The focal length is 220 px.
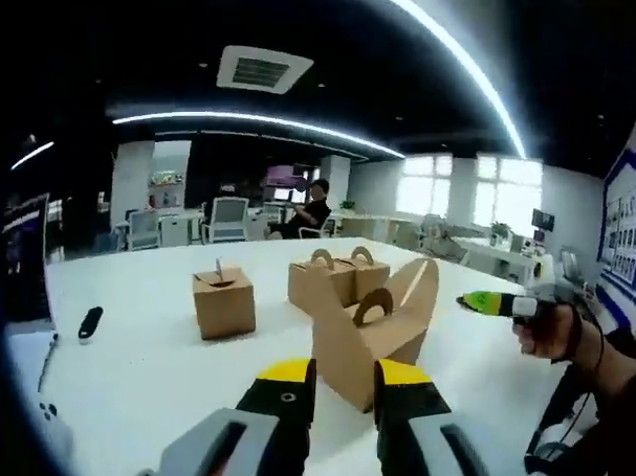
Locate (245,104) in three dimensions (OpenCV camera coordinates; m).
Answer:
(-1.180, -2.134, 2.907)

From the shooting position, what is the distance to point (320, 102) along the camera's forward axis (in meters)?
2.942

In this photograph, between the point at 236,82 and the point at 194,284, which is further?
the point at 236,82

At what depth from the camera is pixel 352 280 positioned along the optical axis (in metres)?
0.429

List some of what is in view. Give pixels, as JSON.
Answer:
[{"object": "white table", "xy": [145, 378]}]

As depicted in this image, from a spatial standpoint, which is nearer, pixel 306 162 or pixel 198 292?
pixel 198 292

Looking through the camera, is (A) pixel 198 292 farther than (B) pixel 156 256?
No

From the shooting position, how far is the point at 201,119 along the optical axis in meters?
3.555

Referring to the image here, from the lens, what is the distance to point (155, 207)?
2.964 m

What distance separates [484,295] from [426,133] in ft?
14.428

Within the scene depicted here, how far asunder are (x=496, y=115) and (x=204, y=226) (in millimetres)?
4365

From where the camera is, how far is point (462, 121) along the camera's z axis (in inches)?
104.94

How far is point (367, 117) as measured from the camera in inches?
134.87

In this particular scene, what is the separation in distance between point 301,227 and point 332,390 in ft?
7.916

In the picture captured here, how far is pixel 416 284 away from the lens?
253 mm

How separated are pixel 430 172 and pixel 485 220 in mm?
1775

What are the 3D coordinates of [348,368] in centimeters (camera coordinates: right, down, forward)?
(2.8, 12.8, 18.8)

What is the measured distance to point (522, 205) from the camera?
9.508 ft
